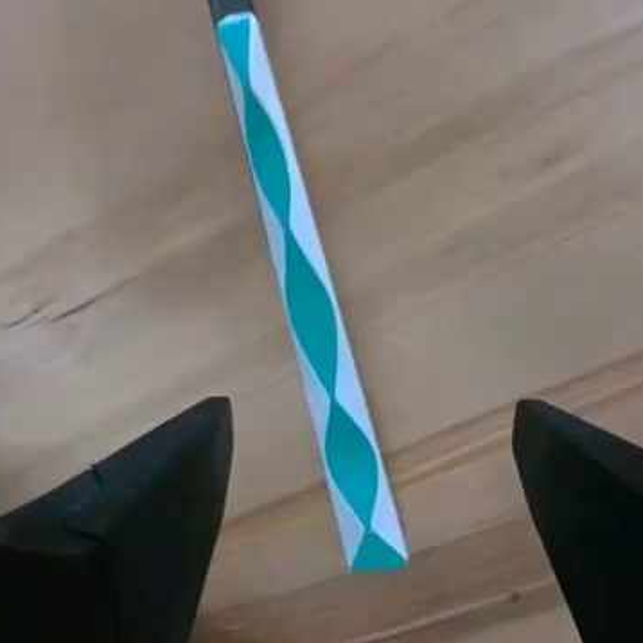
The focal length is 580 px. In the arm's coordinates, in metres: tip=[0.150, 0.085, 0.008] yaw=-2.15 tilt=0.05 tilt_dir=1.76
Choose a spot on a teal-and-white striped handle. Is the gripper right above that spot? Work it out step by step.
Teal-and-white striped handle: pixel (304, 295)
Spot straight below the gripper: (380, 401)
Gap right in the image ≈ -0.015 m
Gap up in the image ≈ 0.025 m
Image right, in the arm's axes = (cos(yaw), sin(yaw)) = (cos(-2.15), sin(-2.15)) = (-0.547, -0.837)
Image up, in the arm's axes = (-sin(yaw), cos(yaw)) = (0.837, -0.547)
Move = gap right × image right + gap up × image up = -0.015 × (-0.547, -0.837) + 0.025 × (0.837, -0.547) = (0.029, -0.001) m
Target = tip + move = (0.150, 0.085) + (0.029, -0.001) = (0.179, 0.084) m
Distance to move = √(0.029² + (-0.001)²) = 0.029 m
Lined up (within 0.02 m)? 0.029 ≥ 0.02, so no
